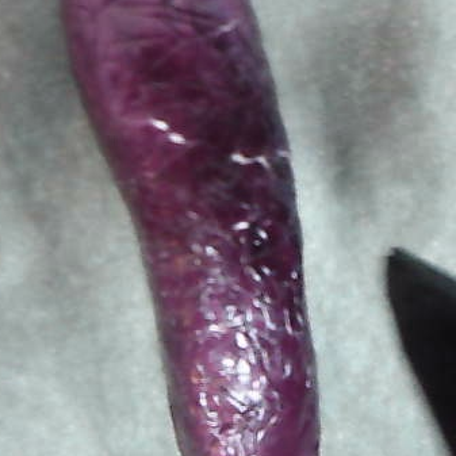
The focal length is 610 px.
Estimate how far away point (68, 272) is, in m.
0.149
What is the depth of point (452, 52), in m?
0.162
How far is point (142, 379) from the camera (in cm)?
15.4
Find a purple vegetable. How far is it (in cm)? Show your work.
Pixel: (203, 187)
Edge pixels: (129, 210), (290, 167)
Size in pixels = √((290 − 129)² + (210 − 167)²) = 167 px
Physical size ≈ 3.4 cm
Depth = focal length × physical size ÷ size in pixels = 610 × 3.4 ÷ 167 = 12.4 cm
